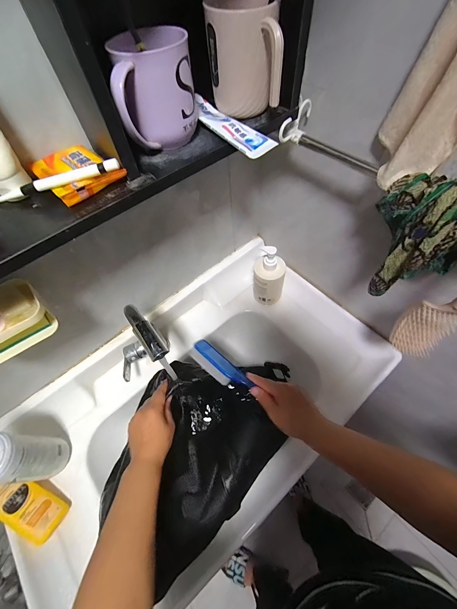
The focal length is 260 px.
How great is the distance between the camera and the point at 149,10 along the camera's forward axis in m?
0.42

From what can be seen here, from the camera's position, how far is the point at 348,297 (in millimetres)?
618

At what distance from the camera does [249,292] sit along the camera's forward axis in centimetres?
73.6

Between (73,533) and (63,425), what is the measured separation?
20.5 cm

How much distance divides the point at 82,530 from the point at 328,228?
78.6cm

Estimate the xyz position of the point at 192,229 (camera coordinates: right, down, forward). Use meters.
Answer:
(-0.081, -0.171, 0.582)

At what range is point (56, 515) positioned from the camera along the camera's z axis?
1.620ft

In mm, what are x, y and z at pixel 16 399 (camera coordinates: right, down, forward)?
(-456, 204, 551)

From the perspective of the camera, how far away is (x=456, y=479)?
304 mm

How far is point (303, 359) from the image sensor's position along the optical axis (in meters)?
0.66

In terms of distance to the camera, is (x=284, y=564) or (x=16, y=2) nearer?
(x=16, y=2)

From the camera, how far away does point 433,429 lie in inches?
26.71

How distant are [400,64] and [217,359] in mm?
487

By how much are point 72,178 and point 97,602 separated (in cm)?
44.2

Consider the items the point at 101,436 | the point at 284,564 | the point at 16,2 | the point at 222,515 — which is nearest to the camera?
the point at 16,2

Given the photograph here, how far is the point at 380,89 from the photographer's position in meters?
0.34

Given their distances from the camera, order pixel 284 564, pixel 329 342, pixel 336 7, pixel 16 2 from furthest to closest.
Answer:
1. pixel 284 564
2. pixel 329 342
3. pixel 336 7
4. pixel 16 2

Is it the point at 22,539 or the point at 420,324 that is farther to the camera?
the point at 22,539

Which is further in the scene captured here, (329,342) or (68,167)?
(329,342)

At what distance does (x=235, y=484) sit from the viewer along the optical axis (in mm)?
456

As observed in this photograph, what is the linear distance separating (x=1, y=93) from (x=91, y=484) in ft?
2.18

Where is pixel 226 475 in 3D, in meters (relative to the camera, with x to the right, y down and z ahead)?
(-0.004, 0.310, 0.465)

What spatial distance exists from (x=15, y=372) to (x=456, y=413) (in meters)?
0.94
